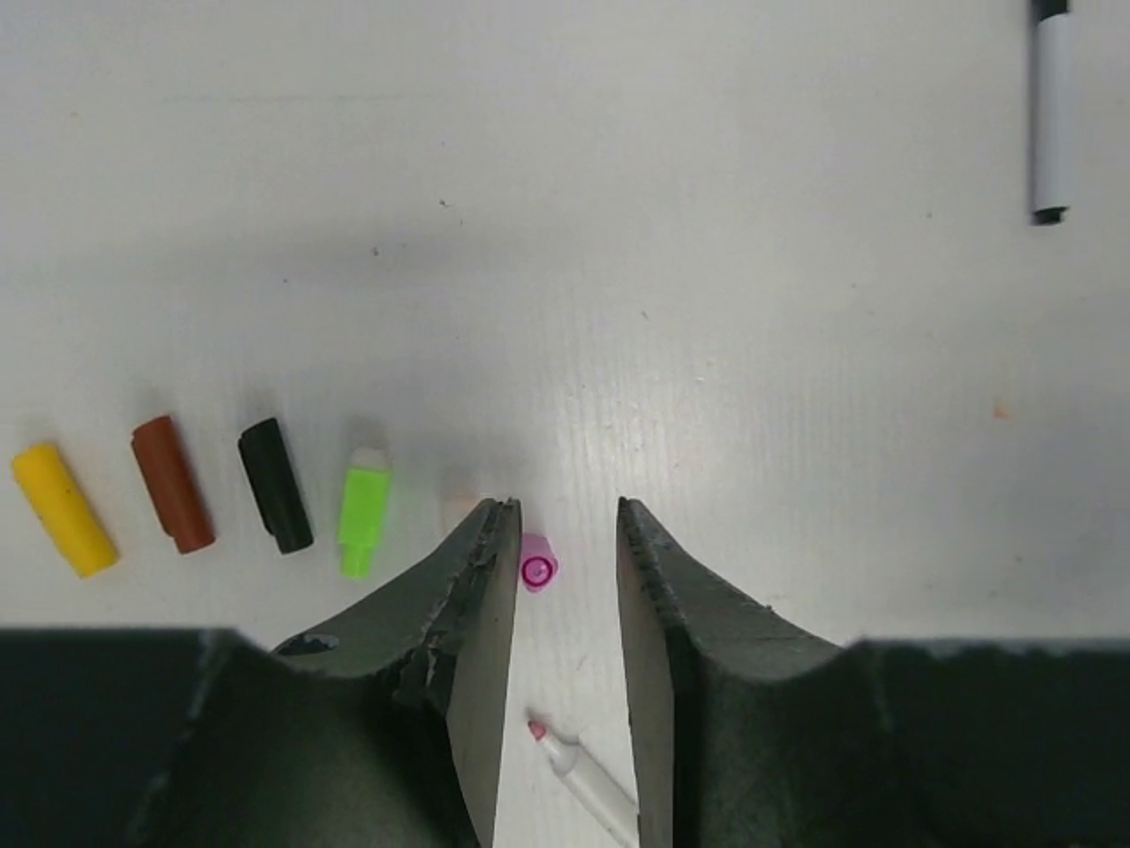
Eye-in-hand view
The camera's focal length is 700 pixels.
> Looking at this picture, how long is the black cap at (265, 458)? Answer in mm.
40mm.
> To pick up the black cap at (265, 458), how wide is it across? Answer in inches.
0.5in.
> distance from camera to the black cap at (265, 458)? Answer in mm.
212mm.
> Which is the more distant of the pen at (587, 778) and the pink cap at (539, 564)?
The pen.
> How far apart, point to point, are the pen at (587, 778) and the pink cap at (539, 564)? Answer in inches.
3.5in.
